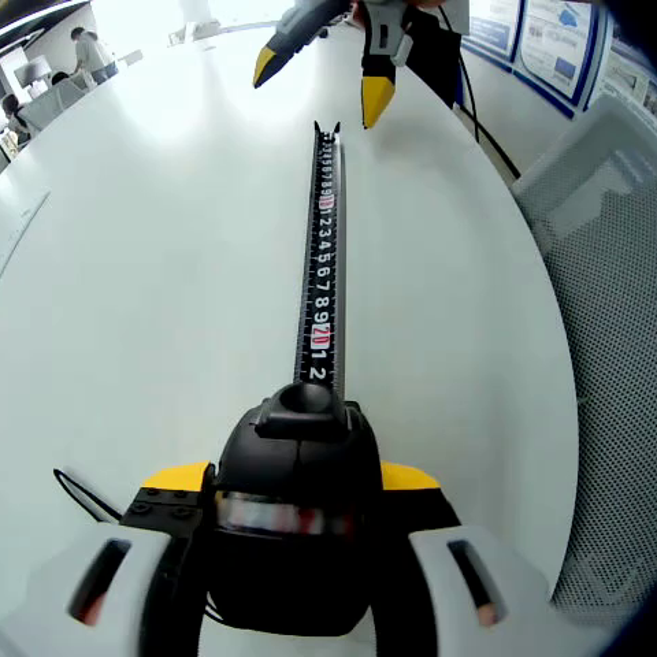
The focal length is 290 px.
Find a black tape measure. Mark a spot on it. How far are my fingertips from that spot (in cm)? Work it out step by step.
Where the fingertips would meet: pixel (311, 468), depth ≈ 11.6 cm
Black tape measure: pixel (319, 341), depth ≈ 15.0 cm
Forward = object depth - fingertip depth = 15.0 - 11.6 = 3.4 cm
Right of the fingertips ≈ 0.5 cm
Down from the fingertips ≈ -5.4 cm
Total distance = √(forward² + right² + down²) = √(3.4² + 0.5² + (-5.4)²) = 6.4 cm
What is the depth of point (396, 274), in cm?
17.1
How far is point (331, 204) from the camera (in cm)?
18.8
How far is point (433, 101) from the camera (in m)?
0.304
